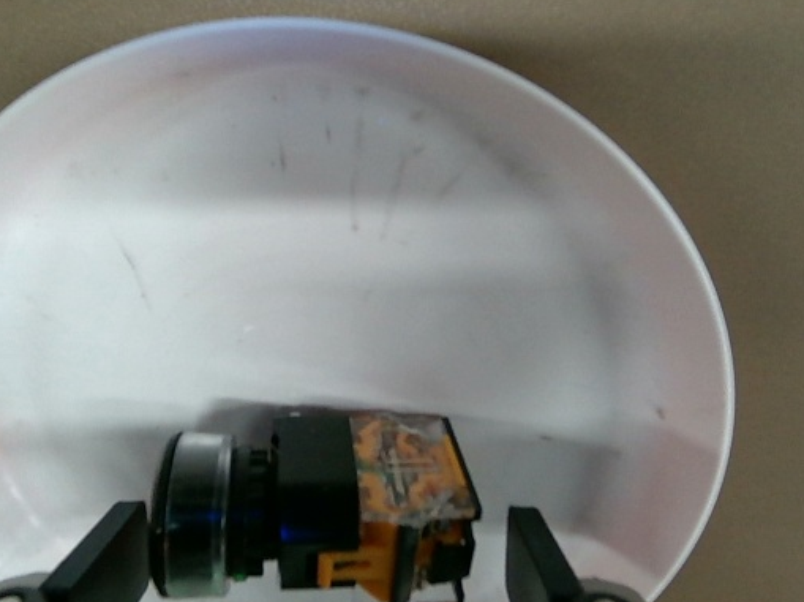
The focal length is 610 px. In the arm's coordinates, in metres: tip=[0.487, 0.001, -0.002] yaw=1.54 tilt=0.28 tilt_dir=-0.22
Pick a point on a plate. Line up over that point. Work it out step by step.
Plate: pixel (231, 223)
Where the gripper would land: (333, 515)
Error right in the image ≈ -0.021 m
Error up in the image ≈ 0.081 m
Image right, in the arm's axes = (cos(yaw), sin(yaw)) = (cos(1.54), sin(1.54)) = (0.031, 1.000)
Image up, in the arm's axes = (-sin(yaw), cos(yaw)) = (-1.000, 0.031)
Move = error right × image right + error up × image up = -0.021 × (0.031, 1.000) + 0.081 × (-1.000, 0.031) = (-0.082, -0.018) m
New position = tip + move = (0.487, 0.001) + (-0.082, -0.018) = (0.405, -0.017) m
Length of the move = √((-0.082)² + (-0.018)²) = 0.084 m
Lined up before the move (within 0.02 m)? 0.084 ≥ 0.02, so no
